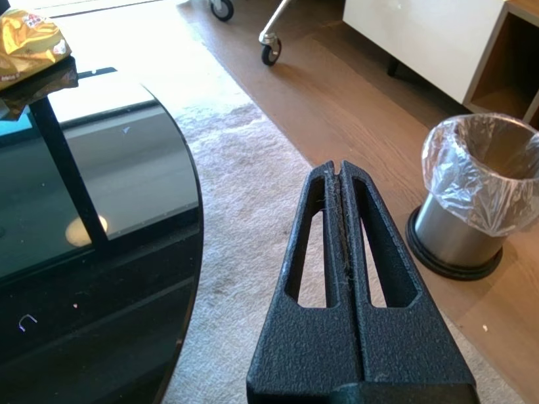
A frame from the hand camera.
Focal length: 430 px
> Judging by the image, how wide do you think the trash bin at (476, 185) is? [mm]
208mm
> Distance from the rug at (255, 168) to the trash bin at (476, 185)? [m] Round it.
0.59m
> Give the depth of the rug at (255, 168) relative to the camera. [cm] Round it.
115cm
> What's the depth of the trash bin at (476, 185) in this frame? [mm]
743mm
